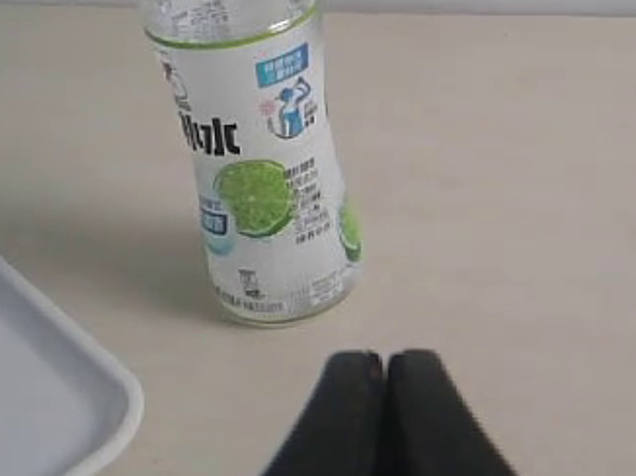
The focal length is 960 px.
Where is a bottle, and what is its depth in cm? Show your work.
Location: (233, 22)
Edge pixels: (162, 66), (321, 24)
Size in the image = sqrt((321 - 162)^2 + (66 - 24)^2) = 164 px
True size: about 6.4 cm
Depth = focal length * true size / size in the image = 960 * 6.4 / 164 = 37.5 cm
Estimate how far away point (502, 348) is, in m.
0.411
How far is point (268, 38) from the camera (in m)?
0.364
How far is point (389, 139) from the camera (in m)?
0.560
